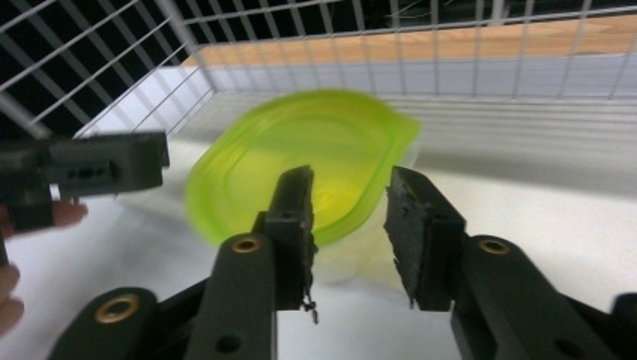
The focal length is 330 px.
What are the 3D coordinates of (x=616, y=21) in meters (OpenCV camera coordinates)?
(0.269, -0.143, 0.294)

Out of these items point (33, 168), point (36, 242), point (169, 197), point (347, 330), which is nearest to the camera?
point (33, 168)

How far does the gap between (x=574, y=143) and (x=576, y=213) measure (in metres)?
0.05

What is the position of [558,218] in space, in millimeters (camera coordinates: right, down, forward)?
(118, 19, 160)

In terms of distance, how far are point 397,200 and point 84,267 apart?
0.27m

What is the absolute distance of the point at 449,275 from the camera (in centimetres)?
7.7

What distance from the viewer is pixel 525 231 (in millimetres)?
160

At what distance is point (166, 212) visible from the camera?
251mm

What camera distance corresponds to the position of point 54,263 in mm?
271

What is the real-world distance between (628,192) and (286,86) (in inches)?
10.30

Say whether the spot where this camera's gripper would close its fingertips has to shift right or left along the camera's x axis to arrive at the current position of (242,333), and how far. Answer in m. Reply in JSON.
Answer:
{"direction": "left", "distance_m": 0.020}

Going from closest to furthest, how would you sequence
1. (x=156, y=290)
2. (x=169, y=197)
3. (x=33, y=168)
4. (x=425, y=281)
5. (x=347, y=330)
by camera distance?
(x=425, y=281), (x=33, y=168), (x=347, y=330), (x=156, y=290), (x=169, y=197)

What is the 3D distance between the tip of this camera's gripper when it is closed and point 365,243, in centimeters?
7.8

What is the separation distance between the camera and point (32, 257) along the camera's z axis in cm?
28.4

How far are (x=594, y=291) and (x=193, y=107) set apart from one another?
1.142 ft

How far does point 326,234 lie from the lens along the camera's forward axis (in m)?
0.15

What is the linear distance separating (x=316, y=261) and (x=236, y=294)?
0.428 ft

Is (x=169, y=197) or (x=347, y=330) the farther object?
(x=169, y=197)

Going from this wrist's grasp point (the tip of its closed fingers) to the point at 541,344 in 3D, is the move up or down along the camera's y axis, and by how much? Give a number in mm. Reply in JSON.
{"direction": "down", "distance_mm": 17}

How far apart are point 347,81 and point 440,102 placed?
0.09 metres

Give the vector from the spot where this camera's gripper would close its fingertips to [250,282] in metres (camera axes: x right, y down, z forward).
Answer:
(-0.021, 0.012, -0.053)

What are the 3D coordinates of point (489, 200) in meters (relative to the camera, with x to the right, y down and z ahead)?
(0.093, 0.011, 0.177)

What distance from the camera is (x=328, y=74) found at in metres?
0.31

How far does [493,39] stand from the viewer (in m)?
0.33

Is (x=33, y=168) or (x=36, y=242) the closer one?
(x=33, y=168)

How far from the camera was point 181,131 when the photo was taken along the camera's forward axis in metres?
0.33

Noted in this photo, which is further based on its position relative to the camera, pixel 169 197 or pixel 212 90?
pixel 212 90
